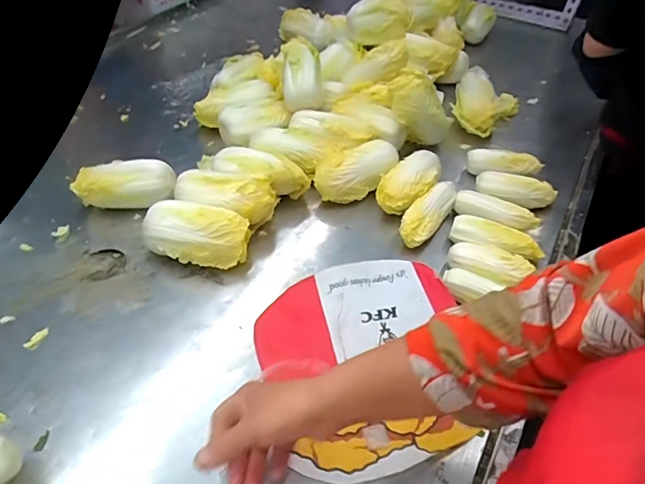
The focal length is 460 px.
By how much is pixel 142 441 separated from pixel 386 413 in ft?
0.872

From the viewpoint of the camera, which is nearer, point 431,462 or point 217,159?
point 431,462

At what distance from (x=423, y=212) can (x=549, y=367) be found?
0.360 m

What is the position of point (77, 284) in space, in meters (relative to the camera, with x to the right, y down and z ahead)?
(-0.320, 0.055, 0.607)

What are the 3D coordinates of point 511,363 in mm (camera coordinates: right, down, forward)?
(132, 85, 325)

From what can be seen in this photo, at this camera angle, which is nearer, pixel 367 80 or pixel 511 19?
pixel 367 80

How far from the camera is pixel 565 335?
0.305 metres

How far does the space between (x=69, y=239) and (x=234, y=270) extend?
249 mm

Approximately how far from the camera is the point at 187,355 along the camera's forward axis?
0.537 m

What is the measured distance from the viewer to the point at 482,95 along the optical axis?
83.0cm

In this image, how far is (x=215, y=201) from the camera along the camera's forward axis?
0.640m

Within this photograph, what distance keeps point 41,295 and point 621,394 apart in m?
0.622

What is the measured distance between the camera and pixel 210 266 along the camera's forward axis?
2.014 feet

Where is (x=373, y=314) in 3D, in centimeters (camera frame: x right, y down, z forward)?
(6.4, 9.2, 58.4)

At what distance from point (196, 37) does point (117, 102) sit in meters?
0.304

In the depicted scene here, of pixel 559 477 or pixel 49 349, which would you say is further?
pixel 49 349

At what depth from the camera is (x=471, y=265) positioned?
1.961 ft

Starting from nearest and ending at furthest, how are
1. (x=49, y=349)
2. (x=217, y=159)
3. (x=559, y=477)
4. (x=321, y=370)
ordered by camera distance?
(x=559, y=477) < (x=321, y=370) < (x=49, y=349) < (x=217, y=159)

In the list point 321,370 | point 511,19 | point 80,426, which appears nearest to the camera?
point 321,370

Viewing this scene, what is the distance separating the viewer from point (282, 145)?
72.3 centimetres

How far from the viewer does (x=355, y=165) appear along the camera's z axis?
0.702 meters

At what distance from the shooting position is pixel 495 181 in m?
0.703

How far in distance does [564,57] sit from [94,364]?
1112 mm
